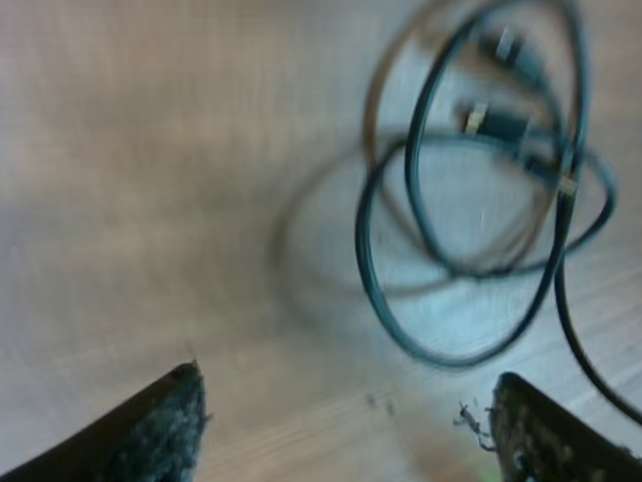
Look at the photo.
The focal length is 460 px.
viewer distance to the small plug @ (505, 47) - 21.2 cm
breadth of the small plug @ (505, 47) - 1.7 cm
